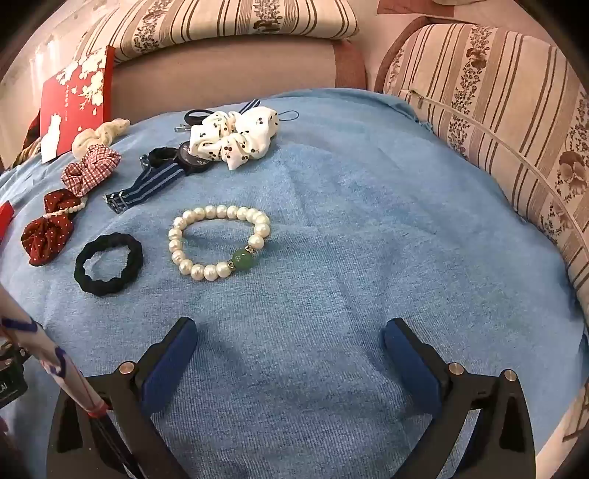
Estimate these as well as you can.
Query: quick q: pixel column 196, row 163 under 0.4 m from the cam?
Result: yes
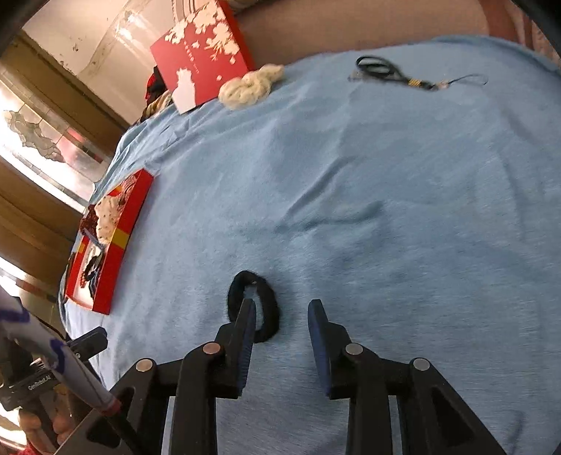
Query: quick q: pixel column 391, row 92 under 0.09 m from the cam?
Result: no
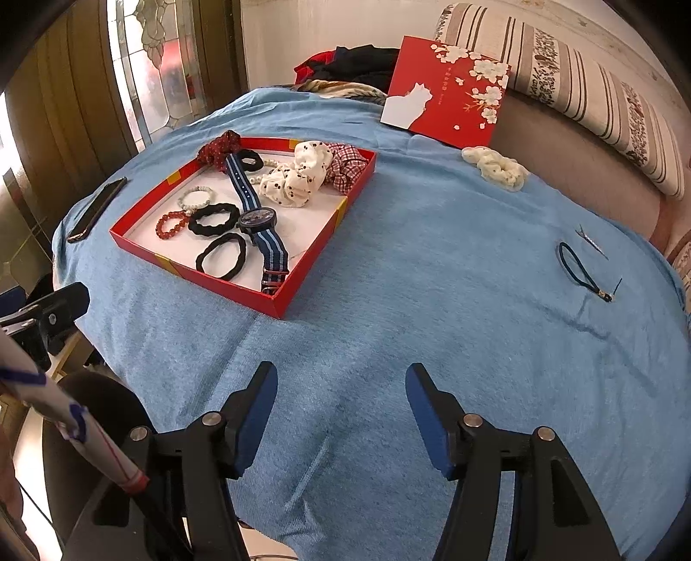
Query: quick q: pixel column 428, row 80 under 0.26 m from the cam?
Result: no
